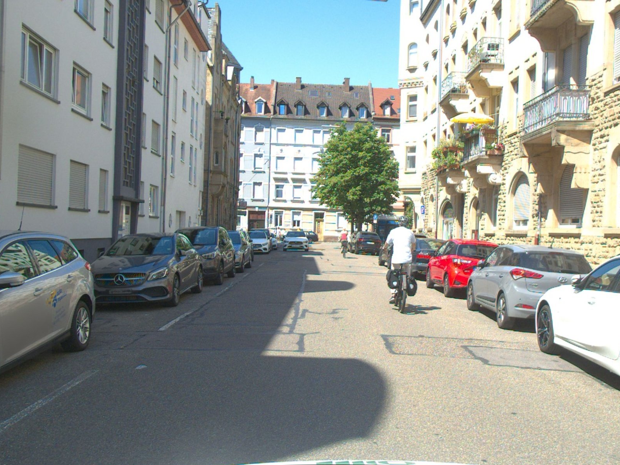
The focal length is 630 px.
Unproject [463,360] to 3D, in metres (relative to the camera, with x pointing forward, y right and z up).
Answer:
(7.64, 1.89, -1.50)

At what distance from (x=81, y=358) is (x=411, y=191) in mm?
38051

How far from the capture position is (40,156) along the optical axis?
1683cm

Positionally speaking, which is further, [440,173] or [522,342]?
[440,173]

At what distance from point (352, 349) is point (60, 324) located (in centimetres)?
357

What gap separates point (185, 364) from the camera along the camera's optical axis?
7076 mm

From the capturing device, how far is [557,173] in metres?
19.7

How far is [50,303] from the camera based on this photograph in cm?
698

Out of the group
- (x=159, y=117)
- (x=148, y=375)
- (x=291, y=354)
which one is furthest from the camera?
(x=159, y=117)

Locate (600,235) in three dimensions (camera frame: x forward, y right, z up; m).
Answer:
(16.53, 7.79, -0.06)

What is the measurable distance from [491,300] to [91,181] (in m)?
14.1

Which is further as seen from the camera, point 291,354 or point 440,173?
point 440,173

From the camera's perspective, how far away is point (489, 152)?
25.1 metres

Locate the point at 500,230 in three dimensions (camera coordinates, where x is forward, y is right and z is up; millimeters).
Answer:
(25195, 7740, 59)

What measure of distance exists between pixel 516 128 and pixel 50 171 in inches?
669

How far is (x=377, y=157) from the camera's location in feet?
180

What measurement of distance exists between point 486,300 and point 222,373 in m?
7.16

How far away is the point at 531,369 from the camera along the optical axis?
7.37 meters

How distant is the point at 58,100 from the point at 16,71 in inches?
101

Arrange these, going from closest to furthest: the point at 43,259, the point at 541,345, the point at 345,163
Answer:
the point at 43,259 < the point at 541,345 < the point at 345,163

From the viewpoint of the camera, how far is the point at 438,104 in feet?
109

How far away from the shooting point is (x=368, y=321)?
10710 millimetres

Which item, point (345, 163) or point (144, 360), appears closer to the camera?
point (144, 360)
